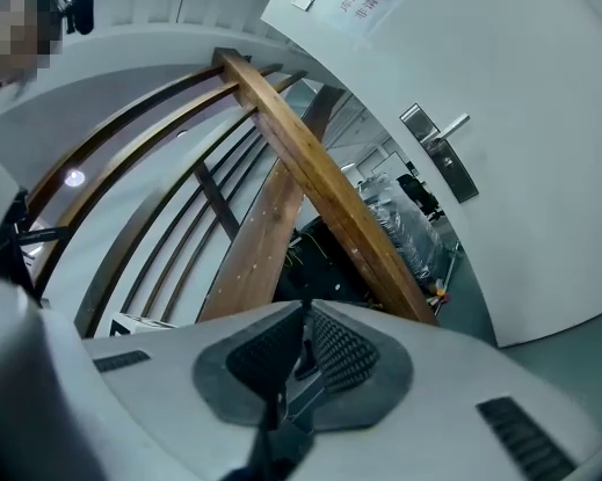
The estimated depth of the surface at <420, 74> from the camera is 0.31 meters.
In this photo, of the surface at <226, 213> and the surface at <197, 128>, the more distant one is the surface at <197, 128>.
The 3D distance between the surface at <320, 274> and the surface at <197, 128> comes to 2.99 meters.
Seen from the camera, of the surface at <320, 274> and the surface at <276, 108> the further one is the surface at <320, 274>.
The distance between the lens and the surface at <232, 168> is 2.15 meters.
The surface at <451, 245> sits 1.46 meters from the camera.
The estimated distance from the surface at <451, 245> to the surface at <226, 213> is 2.46 meters.
